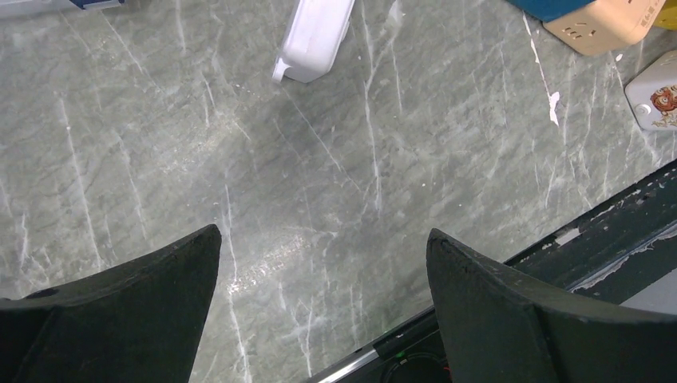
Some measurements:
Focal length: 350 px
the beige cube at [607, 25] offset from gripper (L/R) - 22cm right.
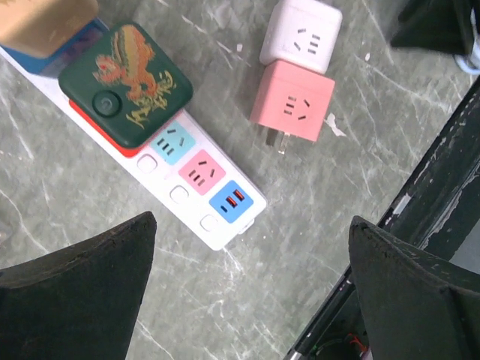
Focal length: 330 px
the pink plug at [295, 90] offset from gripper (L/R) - 3cm right.
